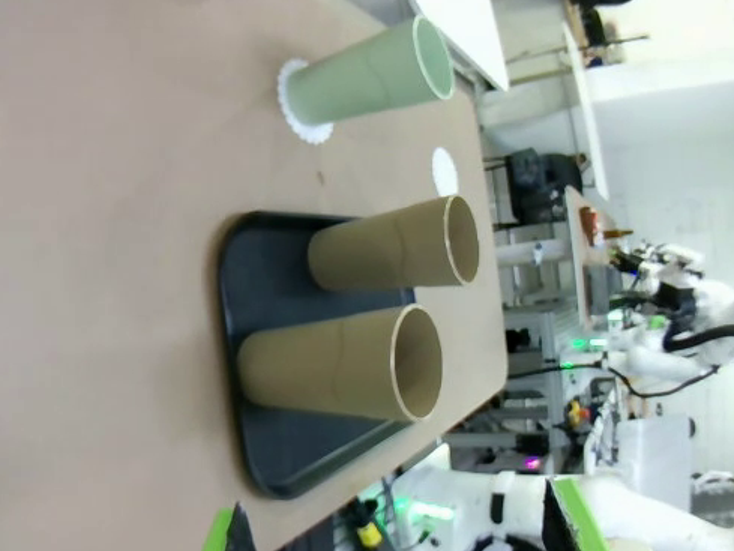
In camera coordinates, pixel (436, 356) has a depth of 16.8 inches.
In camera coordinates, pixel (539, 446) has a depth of 93.0 inches.
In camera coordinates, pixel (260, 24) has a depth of 20.7 inches.
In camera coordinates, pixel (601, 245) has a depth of 86.9 inches.
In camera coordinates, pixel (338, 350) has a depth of 15.1 inches.
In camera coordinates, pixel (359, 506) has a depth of 30.9 inches.
